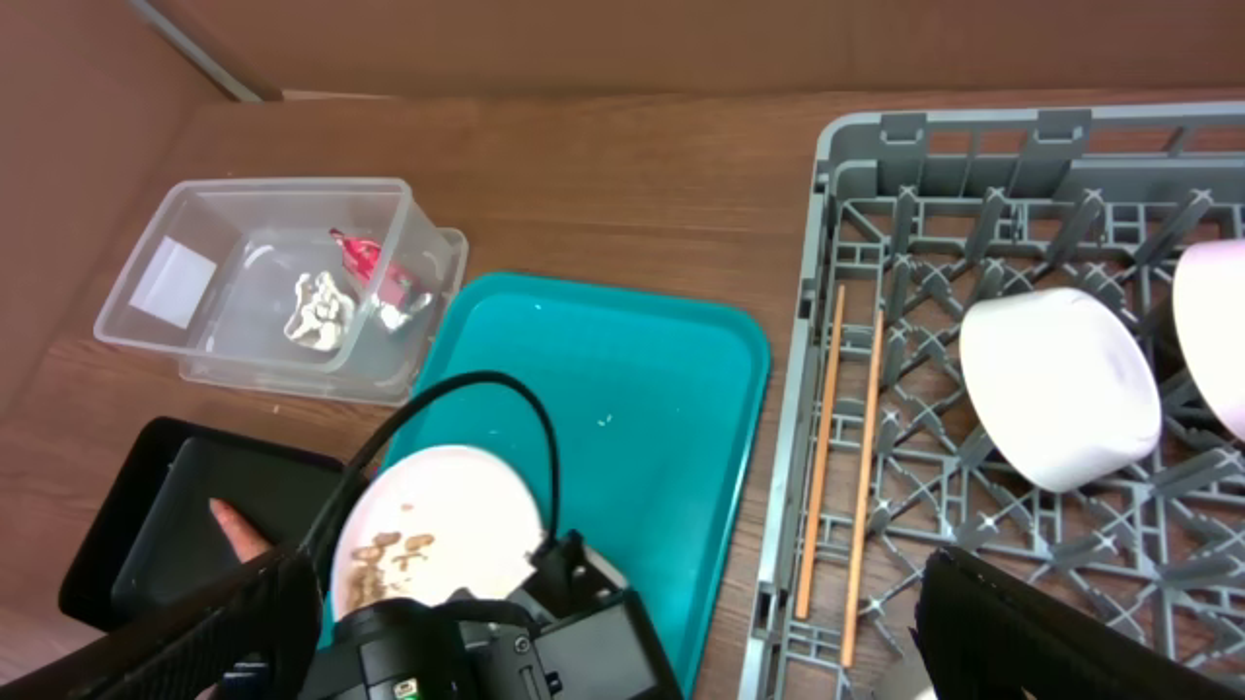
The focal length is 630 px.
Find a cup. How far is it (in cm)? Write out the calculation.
Location: (1057, 370)
Endpoints: (1018, 296), (1103, 475)
Span in the image = √((1103 - 1018)² + (475 - 296)²) = 198 px
Actual span ≈ 10.4 cm
Distance from the camera = focal length · actual span / span in the image = 630 · 10.4 / 198 = 33.1 cm
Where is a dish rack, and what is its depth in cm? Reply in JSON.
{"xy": [954, 197], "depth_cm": 48.3}
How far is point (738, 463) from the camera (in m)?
0.463
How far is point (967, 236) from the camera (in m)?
0.475
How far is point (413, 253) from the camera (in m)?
0.559
